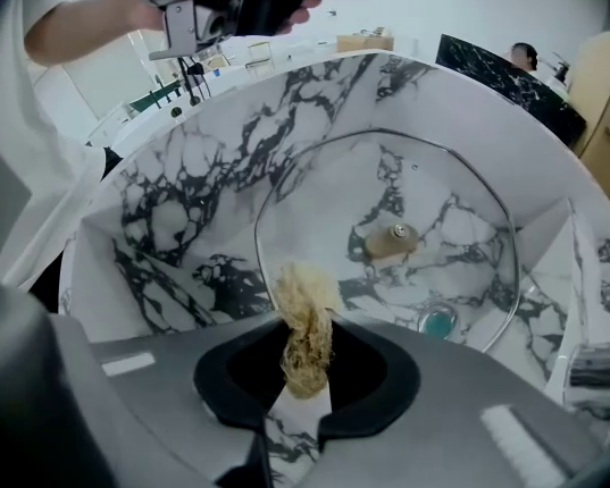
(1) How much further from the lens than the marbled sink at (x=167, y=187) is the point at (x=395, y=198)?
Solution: 10.8 centimeters
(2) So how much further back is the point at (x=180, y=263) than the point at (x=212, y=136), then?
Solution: 7.4 centimeters
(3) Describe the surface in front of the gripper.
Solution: It is a white surface with black marble-like veining.
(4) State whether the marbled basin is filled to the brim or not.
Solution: The marbled basin is not filled to the brim.
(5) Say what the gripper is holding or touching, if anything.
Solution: A tan, stringy, fibrous bundle.
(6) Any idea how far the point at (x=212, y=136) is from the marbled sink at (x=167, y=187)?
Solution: 6.2 centimeters
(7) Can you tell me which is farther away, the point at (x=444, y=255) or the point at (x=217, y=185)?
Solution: The point at (x=444, y=255)
